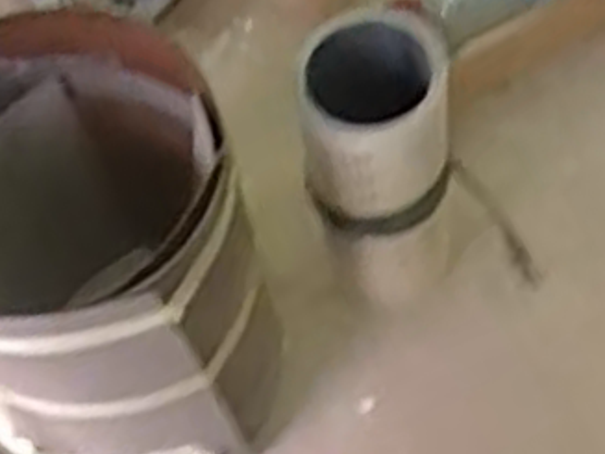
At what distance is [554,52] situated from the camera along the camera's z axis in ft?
4.25

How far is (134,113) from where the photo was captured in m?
1.00

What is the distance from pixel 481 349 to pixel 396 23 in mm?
338

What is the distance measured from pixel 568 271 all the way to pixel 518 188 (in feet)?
0.33

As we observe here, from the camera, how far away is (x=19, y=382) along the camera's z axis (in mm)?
893

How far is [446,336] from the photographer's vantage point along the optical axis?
112.4 cm

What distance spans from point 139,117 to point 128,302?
25.2 cm

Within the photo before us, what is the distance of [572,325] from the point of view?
1.12 meters

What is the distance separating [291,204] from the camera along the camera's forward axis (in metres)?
1.32

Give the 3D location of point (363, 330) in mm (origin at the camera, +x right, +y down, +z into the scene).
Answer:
(57, 95, 1135)

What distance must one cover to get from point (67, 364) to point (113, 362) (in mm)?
32

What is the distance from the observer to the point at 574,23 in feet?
4.28

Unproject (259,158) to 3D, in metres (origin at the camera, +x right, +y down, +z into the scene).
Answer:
(-0.046, -0.075, 1.334)

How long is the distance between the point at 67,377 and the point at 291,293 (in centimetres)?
38.0

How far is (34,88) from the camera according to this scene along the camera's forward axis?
96.3 centimetres

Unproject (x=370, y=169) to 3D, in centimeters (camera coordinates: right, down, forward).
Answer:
(5.3, -4.4, 93.4)

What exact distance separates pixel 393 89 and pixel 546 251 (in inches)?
12.17

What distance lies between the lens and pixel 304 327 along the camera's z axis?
1212 mm
